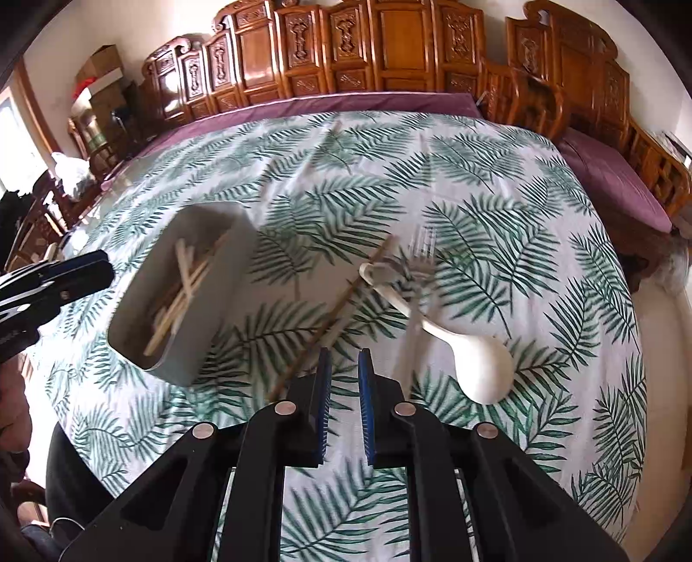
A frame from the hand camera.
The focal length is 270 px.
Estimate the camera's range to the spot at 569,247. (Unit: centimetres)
24.5 centimetres.
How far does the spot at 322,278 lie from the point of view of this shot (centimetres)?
Roughly 26.6 centimetres from the viewpoint.
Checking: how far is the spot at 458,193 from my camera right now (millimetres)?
Looks like 313 millimetres.
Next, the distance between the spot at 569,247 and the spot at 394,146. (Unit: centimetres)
They're about 31.4 centimetres apart.
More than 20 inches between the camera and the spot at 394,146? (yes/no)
no
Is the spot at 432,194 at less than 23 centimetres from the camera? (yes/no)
no
